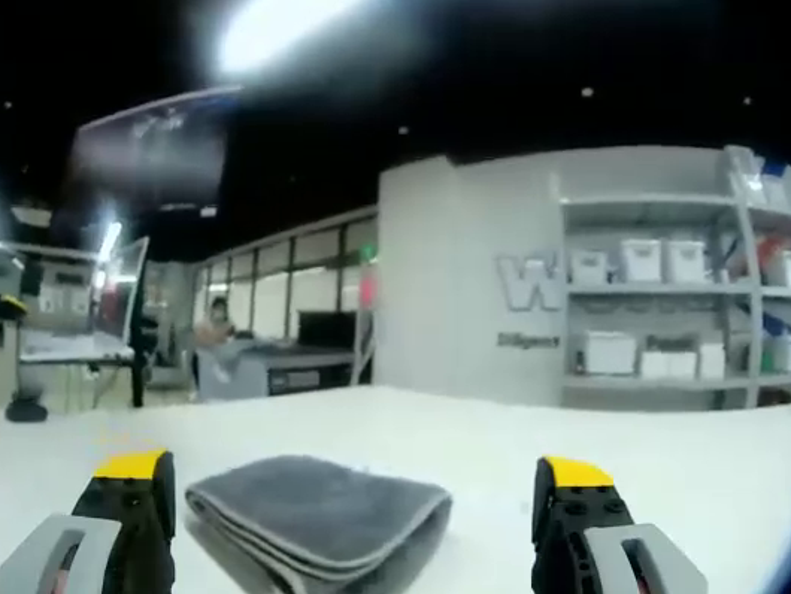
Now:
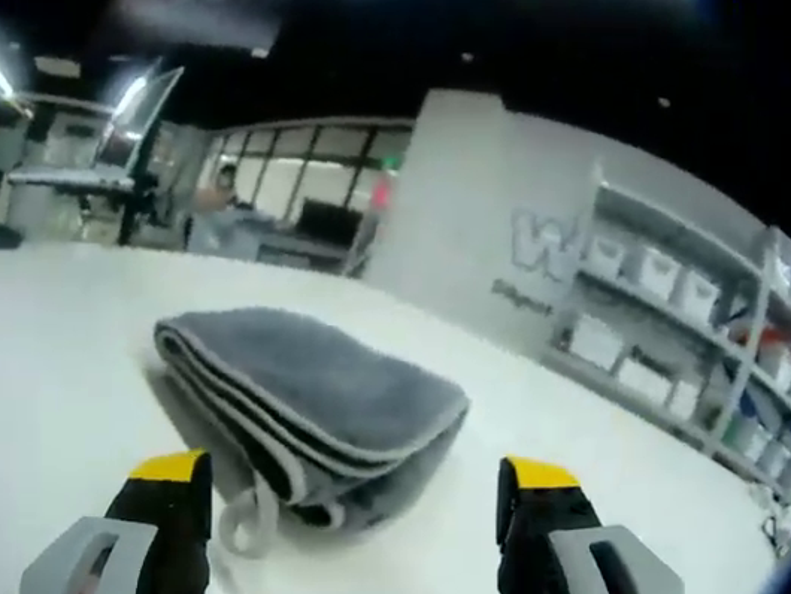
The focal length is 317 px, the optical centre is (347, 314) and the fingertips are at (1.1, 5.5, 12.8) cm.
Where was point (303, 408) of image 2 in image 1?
[298, 540]
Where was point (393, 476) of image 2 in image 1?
[380, 569]
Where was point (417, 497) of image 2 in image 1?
[414, 577]
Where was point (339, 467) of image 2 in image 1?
[329, 575]
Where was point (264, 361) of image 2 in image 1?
[271, 504]
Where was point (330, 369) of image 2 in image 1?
[323, 499]
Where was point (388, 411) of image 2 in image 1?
[372, 521]
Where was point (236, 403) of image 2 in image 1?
[252, 543]
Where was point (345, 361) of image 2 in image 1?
[337, 488]
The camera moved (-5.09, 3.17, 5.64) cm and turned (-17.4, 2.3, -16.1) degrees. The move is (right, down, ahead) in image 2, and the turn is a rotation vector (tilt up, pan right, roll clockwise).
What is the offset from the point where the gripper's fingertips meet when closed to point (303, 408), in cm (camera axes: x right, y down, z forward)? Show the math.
Same point in image 1: (298, 540)
Lens distortion: too large to triangulate
Depth by eye ≈ 14.3 cm
Right of the camera ≈ -2.1 cm
Down from the camera ≈ 4.4 cm
Offset = (right, down, depth) - fingertips = (-2.1, 4.4, 14.3) - (1.1, 5.5, 12.8) = (-3.2, -1.1, 1.5) cm
If I closed now, would that point be between the fingertips? no
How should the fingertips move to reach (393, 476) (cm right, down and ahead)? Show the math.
Same point in image 1: (380, 569)
Lens distortion: too large to triangulate
Depth by eye ≈ 16.0 cm
Right of the camera ≈ 2.5 cm
Down from the camera ≈ 9.1 cm
Offset = (right, down, depth) - fingertips = (2.5, 9.1, 16.0) - (1.1, 5.5, 12.8) = (1.4, 3.6, 3.2) cm
If I closed now, would that point be between the fingertips? no
